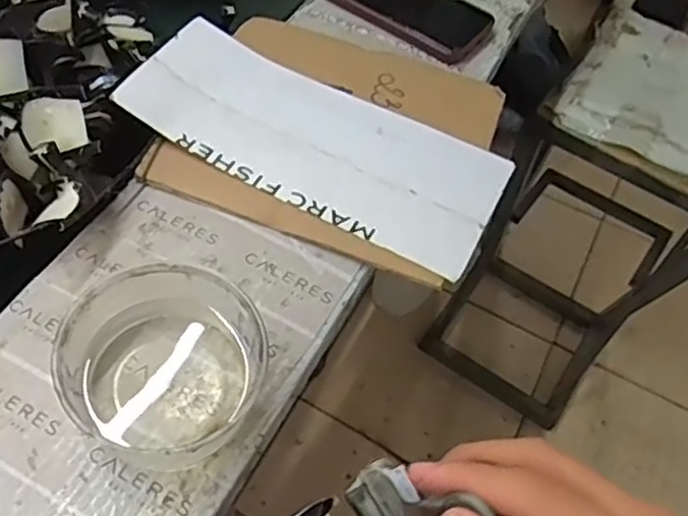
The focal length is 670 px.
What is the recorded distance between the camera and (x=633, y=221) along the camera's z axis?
4.080 ft

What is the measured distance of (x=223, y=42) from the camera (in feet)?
1.86

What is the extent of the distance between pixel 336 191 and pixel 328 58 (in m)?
0.16

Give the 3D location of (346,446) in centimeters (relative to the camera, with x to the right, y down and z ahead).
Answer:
(0.2, 35.4, 126.0)

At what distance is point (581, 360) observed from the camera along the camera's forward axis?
4.624ft

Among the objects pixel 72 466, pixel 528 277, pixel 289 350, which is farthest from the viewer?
pixel 528 277

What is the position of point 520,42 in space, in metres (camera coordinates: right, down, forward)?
(0.470, -0.582, 1.859)

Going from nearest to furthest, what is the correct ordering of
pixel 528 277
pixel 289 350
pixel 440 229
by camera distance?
pixel 289 350, pixel 440 229, pixel 528 277

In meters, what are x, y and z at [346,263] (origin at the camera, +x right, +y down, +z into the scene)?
(0.001, 0.004, 0.489)

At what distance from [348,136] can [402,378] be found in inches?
34.61

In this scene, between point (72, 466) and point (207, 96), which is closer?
point (72, 466)

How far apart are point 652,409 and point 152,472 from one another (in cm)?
123.6

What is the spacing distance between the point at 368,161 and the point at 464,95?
12.7cm

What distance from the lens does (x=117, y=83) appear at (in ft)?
1.73

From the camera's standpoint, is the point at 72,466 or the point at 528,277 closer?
the point at 72,466

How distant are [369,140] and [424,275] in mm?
126

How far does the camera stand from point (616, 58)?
94.3cm

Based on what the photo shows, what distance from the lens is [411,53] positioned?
0.63m

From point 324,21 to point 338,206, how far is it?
24.2 centimetres

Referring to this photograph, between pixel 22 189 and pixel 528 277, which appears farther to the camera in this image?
pixel 528 277

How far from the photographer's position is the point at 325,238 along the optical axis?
0.49 metres

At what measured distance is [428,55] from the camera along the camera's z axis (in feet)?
2.07

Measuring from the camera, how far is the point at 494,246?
1.46 metres
